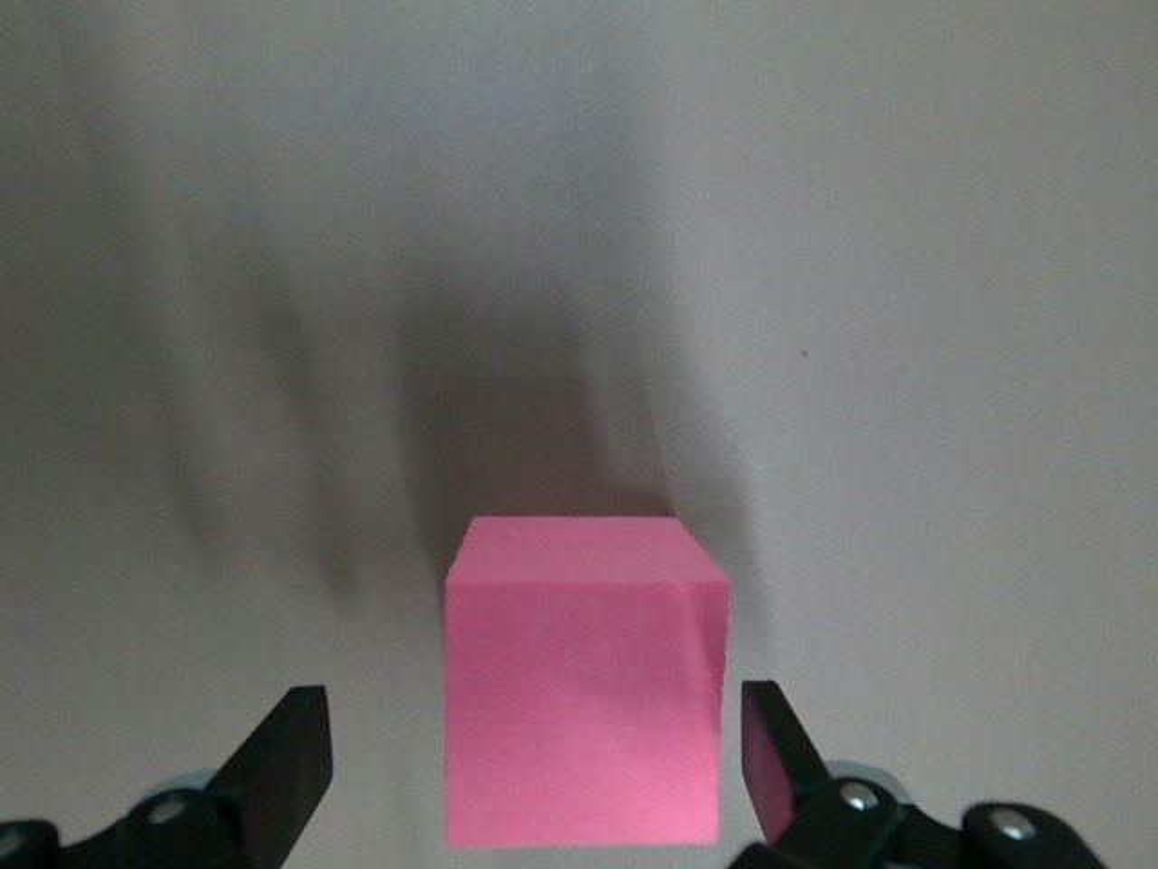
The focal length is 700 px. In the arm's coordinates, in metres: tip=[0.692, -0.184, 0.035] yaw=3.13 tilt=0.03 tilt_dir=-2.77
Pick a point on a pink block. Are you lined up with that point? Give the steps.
Pink block: at (588, 623)
Spot straight below the gripper: (536, 692)
Gap right in the image ≈ 0.012 m
Gap up in the image ≈ 0.025 m
Image right, in the arm's axes = (cos(yaw), sin(yaw)) = (cos(3.13), sin(3.13)) = (-1.000, 0.012)
Image up, in the arm's axes = (-sin(yaw), cos(yaw)) = (-0.012, -1.000)
Move = gap right · image right + gap up · image up = 0.012 · (-1.000, 0.012) + 0.025 · (-0.012, -1.000) = (-0.012, -0.025) m
New position = tip + move = (0.692, -0.184) + (-0.012, -0.025) = (0.680, -0.209) m
Length of the move = √((-0.012)² + (-0.025)²) = 0.028 m
Lined up (within 0.02 m)? 0.028 ≥ 0.02, so no
